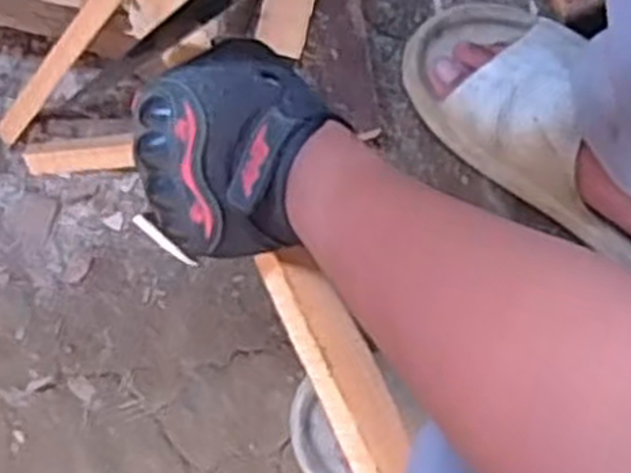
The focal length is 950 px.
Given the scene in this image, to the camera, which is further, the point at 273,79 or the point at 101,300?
the point at 101,300

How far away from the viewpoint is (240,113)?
465 millimetres

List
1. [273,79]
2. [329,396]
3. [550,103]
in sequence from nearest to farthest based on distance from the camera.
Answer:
[273,79] < [329,396] < [550,103]

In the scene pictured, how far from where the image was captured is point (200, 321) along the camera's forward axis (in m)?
0.704

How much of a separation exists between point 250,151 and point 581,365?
22.2 cm

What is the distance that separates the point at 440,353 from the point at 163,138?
0.221 meters

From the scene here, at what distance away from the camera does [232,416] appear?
69.2 cm

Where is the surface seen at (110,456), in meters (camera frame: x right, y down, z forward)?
(-0.147, 0.157, 0.691)

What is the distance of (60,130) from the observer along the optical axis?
2.359 feet

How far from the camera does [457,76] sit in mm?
670

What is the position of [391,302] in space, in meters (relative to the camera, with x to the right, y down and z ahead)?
(0.028, 0.024, 0.348)

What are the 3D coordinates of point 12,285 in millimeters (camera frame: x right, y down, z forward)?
(-224, 36, 708)

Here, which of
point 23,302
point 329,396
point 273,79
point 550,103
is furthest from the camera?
point 23,302

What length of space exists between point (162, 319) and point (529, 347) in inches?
17.68

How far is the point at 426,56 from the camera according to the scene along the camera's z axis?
26.63 inches

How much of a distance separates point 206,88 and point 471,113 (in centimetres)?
24.0

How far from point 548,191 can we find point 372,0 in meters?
0.206

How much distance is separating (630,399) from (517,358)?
0.128 feet

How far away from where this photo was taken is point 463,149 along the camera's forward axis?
691 millimetres

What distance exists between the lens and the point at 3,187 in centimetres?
71.8

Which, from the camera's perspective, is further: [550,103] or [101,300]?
[101,300]

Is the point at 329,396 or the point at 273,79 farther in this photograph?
the point at 329,396

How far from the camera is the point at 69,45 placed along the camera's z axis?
641 mm
